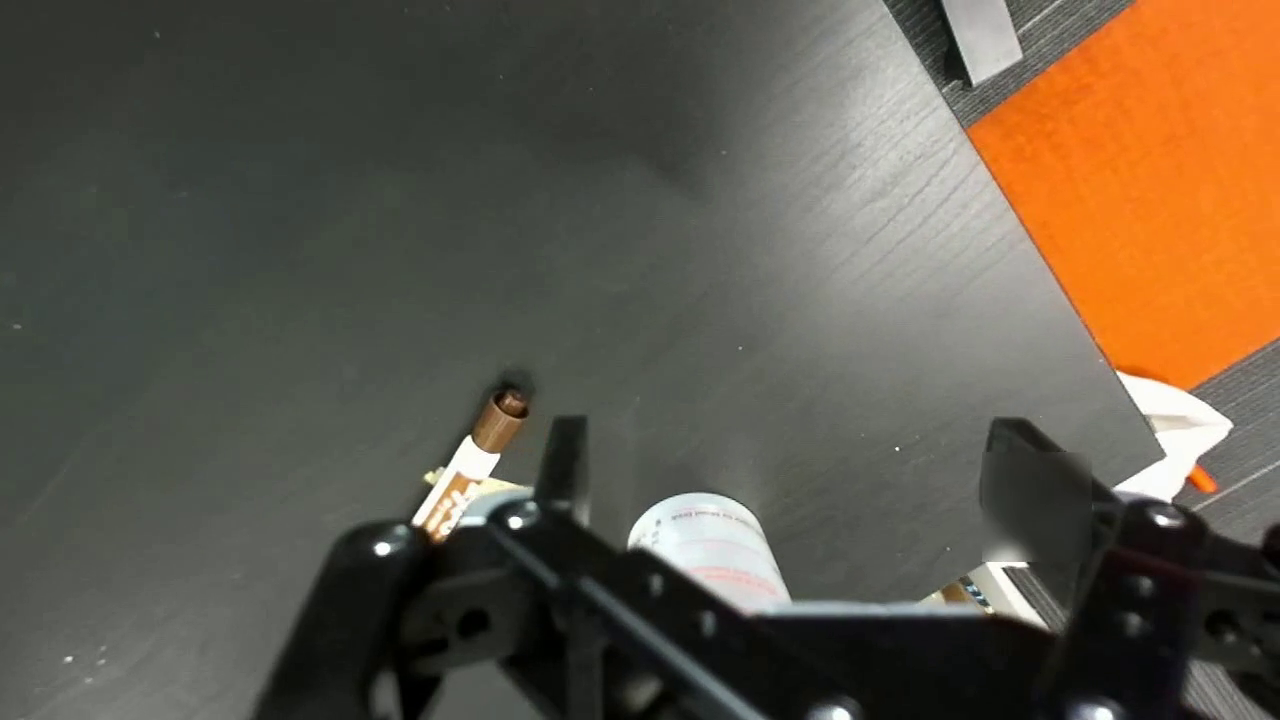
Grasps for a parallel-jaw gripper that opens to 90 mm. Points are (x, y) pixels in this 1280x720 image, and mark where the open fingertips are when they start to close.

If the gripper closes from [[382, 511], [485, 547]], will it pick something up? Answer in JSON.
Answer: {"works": false, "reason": "misses"}

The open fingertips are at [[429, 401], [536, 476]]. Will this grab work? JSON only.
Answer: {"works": true}

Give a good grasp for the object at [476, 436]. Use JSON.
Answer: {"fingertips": [[438, 431], [515, 469]]}

